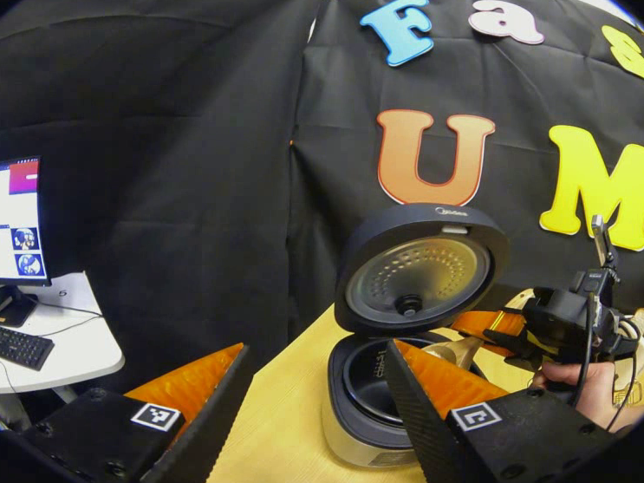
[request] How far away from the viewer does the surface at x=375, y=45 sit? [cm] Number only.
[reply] 67.5
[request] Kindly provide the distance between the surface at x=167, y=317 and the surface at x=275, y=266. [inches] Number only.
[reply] 16.3
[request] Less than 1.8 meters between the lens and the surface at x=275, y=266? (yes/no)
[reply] yes
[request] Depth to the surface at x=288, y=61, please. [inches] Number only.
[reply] 29.7
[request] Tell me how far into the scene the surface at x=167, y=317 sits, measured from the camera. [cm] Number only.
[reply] 75.8
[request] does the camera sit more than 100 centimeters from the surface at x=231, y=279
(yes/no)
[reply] no
